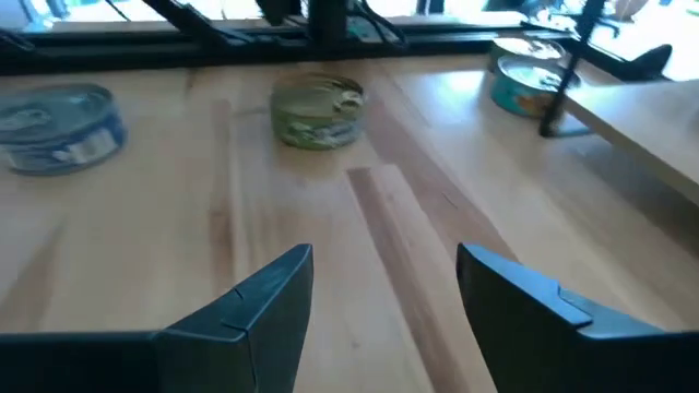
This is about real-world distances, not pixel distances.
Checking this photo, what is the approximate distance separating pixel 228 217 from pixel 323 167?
8.6 cm

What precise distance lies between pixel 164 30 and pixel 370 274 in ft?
1.359

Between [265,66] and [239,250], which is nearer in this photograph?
[239,250]

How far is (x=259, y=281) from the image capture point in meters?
0.078

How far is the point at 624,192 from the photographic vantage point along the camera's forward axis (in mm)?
286

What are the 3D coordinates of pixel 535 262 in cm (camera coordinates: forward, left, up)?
(22.7, -11.6, -4.2)

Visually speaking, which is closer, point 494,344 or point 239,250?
point 494,344

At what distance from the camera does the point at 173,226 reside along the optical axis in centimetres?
23.0

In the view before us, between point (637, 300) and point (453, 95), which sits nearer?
point (637, 300)

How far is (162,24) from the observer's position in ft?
1.502

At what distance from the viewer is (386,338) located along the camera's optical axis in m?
0.183

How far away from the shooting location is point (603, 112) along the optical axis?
29.1 cm

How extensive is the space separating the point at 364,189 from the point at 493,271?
19.0cm

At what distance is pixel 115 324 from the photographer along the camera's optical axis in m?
0.179

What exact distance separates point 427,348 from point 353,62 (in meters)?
0.371

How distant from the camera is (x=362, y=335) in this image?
0.184m

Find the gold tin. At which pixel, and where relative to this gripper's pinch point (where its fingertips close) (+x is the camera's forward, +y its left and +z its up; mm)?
[318, 109], offset (188, 42, 92)

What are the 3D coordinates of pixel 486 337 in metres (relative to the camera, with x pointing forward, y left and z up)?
(0.087, -0.032, -0.035)
